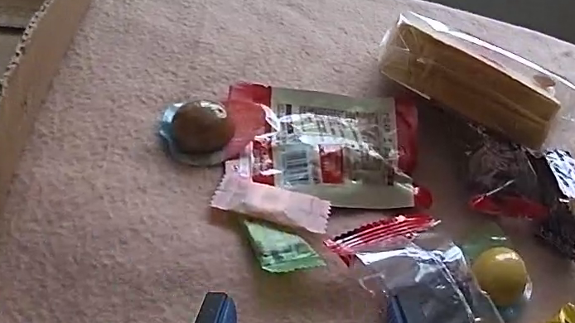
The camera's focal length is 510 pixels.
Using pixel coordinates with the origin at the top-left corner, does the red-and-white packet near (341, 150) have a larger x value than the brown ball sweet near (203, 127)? Yes
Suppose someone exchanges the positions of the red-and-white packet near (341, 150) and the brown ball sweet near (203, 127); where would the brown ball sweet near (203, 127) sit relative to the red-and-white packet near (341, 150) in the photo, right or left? Right
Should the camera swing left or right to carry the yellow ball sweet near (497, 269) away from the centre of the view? Left
